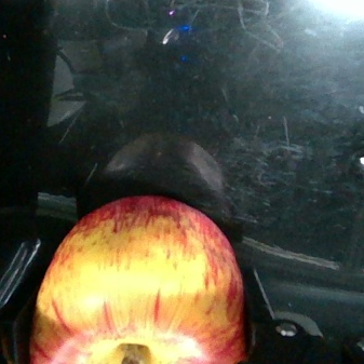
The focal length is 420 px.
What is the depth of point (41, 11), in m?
0.151
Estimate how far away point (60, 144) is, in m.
0.165
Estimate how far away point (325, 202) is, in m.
0.163
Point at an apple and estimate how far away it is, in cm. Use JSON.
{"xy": [139, 292], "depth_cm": 11.3}
